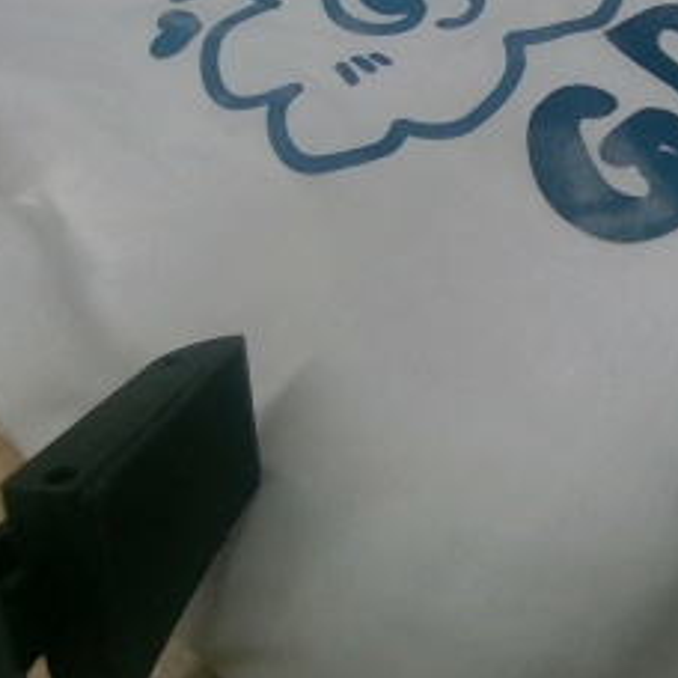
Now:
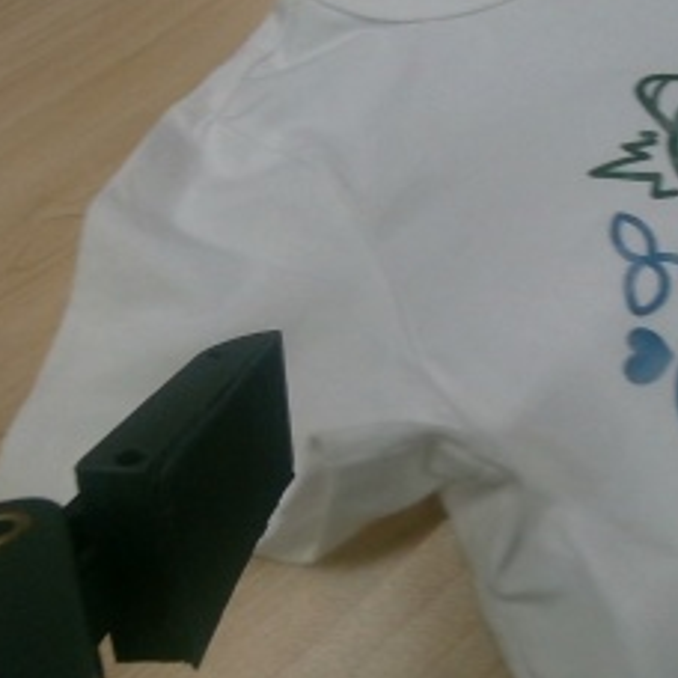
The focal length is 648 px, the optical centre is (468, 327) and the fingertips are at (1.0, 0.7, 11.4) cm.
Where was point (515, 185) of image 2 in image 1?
out of view
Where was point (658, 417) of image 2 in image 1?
[176, 82]
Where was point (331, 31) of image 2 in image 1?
out of view
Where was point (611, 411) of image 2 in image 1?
[124, 82]
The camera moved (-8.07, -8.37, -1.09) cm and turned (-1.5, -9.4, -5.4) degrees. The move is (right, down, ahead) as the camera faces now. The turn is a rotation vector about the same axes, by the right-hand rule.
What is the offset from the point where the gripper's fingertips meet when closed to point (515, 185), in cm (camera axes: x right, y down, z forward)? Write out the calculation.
In image 1: out of view, so can't triangulate
Estimated depth ≈ 19.4 cm
Right of the camera = (x − centre x) × depth / focal length = (515 − 468) × 19.4 / 648 = 1.4 cm
Down from the camera = (y − centre y) × depth / focal length = (185 − 327) × 19.4 / 648 = -4.3 cm
Offset = (right, down, depth) − fingertips = (1.4, -4.3, 19.4) − (1.0, 0.7, 11.4) = (0.4, -5.0, 8.0) cm
Between the fingers? no
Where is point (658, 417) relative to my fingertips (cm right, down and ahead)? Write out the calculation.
In image 1: (176, 82)
Lens distortion: small
Without the rotation = (176, 82) rotated by (1.5, 9.4, 5.4) degrees = (317, 56)
Shift in y = 56 − 417 = -361 px
Pixels from centre = 56 − 327 = -271 px
Depth = (focal length × move down − pixels from centre × move ahead) / shift = (648 × (-8.37) − (-271) × (-1.09)) / (-361) = (-5423.76 − 295.39) / (-361) = -5719.15 / (-361) = 15.8 cm
Right of the camera = (x − centre x) × depth / focal length = (658 − 468) × 15.8 / 648 = 4.6 cm
Down from the camera = (y − centre y) × depth / focal length = (417 − 327) × 15.8 / 648 = 2.2 cm
Offset = (right, down, depth) − fingertips = (4.6, 2.2, 15.8) − (1.0, 0.7, 11.4) = (3.6, 1.5, 4.4) cm
Between the fingers? no
